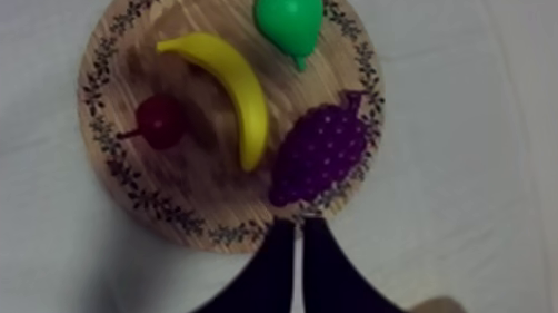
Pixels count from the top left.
Question: How far does the camera sit from point (133, 291) (centimetres)?
Answer: About 38.5 centimeters.

Question: If you measured from the camera, would point (68, 51) or point (545, 216) be closer?
Answer: Point (68, 51).

Question: Distance of point (544, 72) from the lens (centimetres)?
Answer: About 47.1 centimeters.

